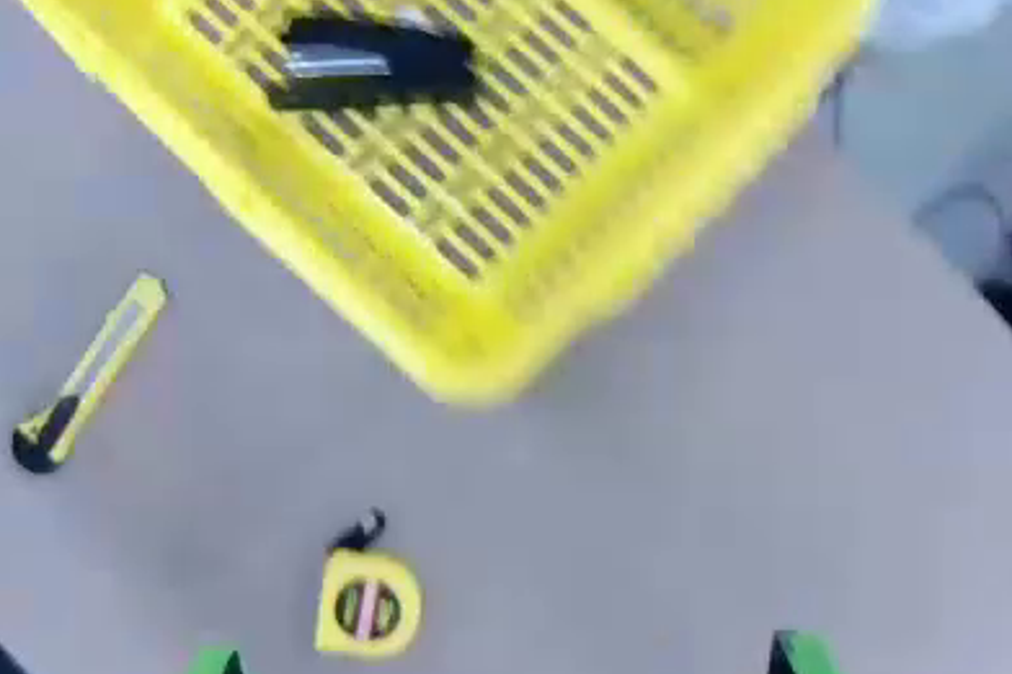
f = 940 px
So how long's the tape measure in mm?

91 millimetres

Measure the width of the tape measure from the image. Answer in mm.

59 millimetres

